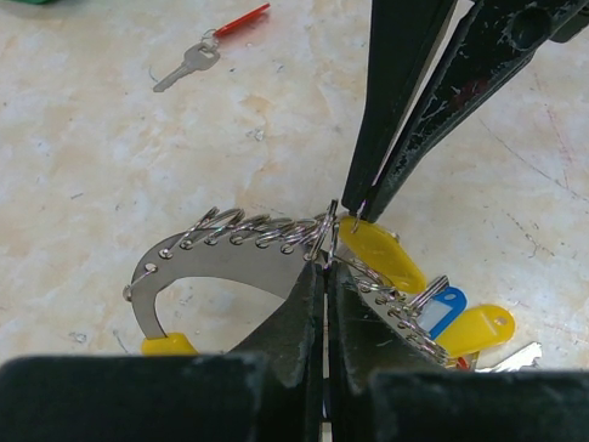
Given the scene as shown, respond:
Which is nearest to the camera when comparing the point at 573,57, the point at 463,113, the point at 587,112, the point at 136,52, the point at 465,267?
the point at 463,113

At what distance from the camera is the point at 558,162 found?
0.263 meters

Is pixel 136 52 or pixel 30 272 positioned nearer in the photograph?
pixel 30 272

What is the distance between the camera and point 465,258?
0.245 m

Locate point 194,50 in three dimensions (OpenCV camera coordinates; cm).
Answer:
(-7.2, -12.4, 34.7)

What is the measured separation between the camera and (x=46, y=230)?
0.293 m

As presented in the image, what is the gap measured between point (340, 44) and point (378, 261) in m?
0.215

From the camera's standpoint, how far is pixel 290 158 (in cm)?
29.2

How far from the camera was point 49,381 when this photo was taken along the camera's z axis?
0.116 feet

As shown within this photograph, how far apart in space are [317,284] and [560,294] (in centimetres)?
16.3

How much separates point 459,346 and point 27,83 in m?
0.346

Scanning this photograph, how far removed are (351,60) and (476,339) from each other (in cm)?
20.2

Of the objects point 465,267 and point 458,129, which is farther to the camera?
point 458,129

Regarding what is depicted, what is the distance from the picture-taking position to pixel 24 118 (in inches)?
13.42

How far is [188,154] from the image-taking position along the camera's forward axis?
0.997ft

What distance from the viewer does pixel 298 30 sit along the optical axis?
344 mm

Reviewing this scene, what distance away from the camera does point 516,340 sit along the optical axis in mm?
222

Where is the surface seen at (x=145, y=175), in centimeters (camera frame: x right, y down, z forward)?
(-9.3, -2.9, 30.2)

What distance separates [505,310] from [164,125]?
236 mm

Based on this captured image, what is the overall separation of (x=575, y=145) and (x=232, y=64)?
229 millimetres

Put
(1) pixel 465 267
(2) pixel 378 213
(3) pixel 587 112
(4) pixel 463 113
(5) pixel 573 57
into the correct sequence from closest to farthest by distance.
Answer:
(4) pixel 463 113 < (2) pixel 378 213 < (1) pixel 465 267 < (3) pixel 587 112 < (5) pixel 573 57

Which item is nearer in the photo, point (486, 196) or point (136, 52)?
point (486, 196)

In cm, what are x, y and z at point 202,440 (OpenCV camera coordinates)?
(-0.6, 1.5, 3.2)
